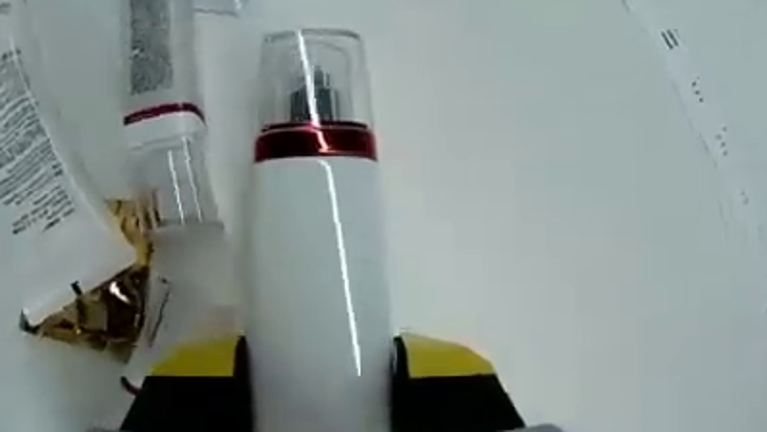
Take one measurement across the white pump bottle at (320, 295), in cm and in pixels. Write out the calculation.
Real span ≈ 3.7 cm
Opposite edges: (245, 299), (387, 293)
Apparent span = √((387 - 245)² + (299 - 293)²) = 142 px
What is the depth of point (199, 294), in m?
0.139
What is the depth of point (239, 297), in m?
0.140
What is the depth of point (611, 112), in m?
0.172
